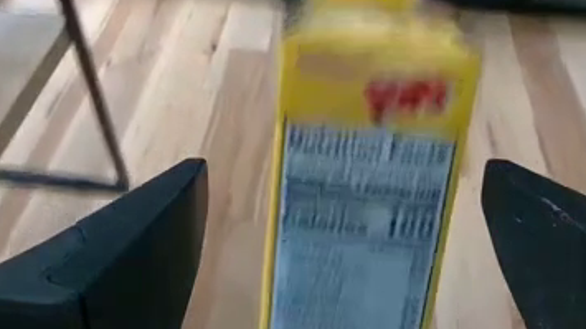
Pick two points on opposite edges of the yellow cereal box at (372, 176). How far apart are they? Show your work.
True size: about 4.0 cm
Endpoints: (275, 169), (454, 183)
Size in the image = sqrt((454 - 275)^2 + (183 - 169)^2) = 180 px
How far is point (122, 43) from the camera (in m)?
0.471
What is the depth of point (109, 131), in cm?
31.8
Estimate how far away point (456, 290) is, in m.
0.323
